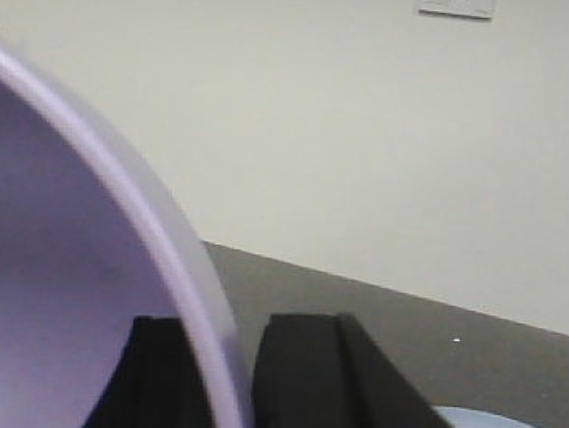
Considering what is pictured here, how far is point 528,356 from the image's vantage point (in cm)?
92.3

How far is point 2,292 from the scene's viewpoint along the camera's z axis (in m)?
0.156

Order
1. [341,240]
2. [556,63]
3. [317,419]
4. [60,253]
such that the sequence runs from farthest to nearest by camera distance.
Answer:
1. [341,240]
2. [556,63]
3. [60,253]
4. [317,419]

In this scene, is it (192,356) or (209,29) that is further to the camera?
(209,29)

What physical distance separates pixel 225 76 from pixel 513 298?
46.4 centimetres

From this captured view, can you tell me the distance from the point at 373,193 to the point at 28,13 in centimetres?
57.4

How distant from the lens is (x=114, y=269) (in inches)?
5.67

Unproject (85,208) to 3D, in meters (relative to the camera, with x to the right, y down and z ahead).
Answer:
(-0.035, -0.001, 0.140)

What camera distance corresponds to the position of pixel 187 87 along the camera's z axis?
109.0 cm

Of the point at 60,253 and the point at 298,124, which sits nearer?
the point at 60,253

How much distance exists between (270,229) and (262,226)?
12 mm

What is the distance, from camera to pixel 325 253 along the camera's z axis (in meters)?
1.077

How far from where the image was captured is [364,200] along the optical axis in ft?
3.417

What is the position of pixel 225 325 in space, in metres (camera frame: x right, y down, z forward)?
(-0.007, 0.013, 0.096)

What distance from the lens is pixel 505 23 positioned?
0.933 meters

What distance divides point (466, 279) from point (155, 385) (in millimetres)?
955

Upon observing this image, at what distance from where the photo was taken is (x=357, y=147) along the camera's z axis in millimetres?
1027

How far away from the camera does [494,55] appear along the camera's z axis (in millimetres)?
946

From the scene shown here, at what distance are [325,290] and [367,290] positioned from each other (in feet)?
0.188

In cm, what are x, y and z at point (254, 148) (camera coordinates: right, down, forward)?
(-3.9, -8.8, 107.6)

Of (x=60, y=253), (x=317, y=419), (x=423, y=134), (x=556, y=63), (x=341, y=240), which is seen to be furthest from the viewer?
(x=341, y=240)

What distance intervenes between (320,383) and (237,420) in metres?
0.017

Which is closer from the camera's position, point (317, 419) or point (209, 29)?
point (317, 419)
